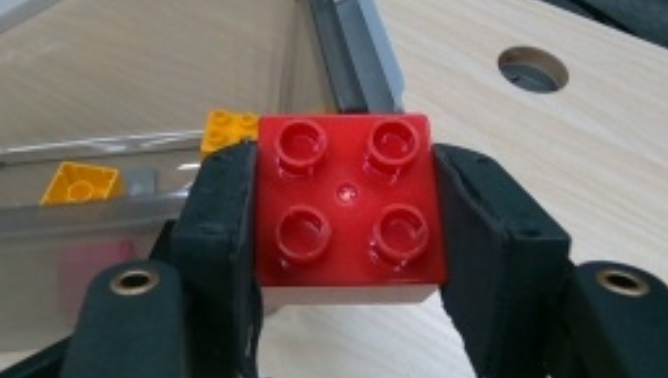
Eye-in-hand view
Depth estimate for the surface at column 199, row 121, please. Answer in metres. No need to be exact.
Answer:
0.34 metres
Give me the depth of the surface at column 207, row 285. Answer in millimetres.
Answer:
73 millimetres
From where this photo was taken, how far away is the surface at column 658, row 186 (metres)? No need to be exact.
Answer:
0.35 metres
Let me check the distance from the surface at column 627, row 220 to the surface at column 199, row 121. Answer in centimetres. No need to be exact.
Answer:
26 centimetres
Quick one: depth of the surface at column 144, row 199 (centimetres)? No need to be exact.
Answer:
16 centimetres
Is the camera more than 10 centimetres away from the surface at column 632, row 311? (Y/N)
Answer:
N
